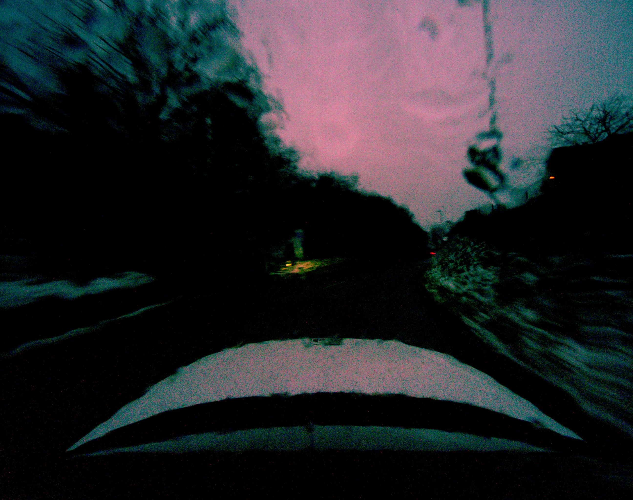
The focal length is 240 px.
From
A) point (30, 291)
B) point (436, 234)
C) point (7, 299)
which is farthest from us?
point (436, 234)

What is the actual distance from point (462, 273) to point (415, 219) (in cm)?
4350

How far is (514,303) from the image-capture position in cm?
463

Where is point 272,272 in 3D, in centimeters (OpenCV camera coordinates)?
(-320, 153, 1562)

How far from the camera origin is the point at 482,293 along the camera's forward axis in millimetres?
5983

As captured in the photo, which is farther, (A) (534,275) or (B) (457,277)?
(B) (457,277)

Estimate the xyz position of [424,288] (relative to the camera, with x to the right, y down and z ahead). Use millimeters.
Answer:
(3472, 1325, 7934)

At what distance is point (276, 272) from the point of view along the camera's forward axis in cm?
1578

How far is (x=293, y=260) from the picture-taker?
1500 centimetres

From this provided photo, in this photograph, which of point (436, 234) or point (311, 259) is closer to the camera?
point (311, 259)

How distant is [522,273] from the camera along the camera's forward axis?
572 centimetres

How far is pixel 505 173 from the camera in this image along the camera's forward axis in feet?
19.7

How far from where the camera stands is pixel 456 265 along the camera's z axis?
11.1 metres

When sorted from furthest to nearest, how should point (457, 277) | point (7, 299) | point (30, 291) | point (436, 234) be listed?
point (436, 234), point (457, 277), point (30, 291), point (7, 299)

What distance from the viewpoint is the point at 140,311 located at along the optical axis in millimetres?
5938

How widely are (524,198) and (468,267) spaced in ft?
21.7

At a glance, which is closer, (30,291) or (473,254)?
(30,291)

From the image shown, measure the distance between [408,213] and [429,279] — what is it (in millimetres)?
38314

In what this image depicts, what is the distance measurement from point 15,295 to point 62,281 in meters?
1.22

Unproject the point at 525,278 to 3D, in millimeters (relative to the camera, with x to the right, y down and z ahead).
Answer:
(4612, 672, 5326)

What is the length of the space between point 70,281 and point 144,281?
2.13 metres

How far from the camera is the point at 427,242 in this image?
125 ft

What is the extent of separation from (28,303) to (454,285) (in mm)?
10261
